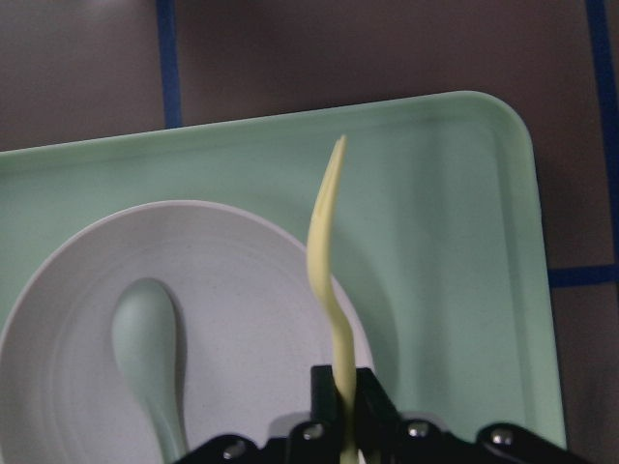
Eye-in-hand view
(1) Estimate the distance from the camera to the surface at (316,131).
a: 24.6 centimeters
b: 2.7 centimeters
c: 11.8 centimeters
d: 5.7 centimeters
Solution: a
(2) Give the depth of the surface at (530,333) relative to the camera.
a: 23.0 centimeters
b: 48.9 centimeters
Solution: a
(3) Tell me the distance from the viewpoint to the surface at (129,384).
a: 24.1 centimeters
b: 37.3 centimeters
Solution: a
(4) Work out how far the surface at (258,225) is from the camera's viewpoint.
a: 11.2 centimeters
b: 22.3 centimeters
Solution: b
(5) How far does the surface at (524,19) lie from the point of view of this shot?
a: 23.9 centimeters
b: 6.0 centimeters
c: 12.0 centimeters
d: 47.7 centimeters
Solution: a
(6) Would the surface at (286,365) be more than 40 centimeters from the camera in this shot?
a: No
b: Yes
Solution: a
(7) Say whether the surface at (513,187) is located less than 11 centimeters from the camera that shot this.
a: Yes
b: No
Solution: b
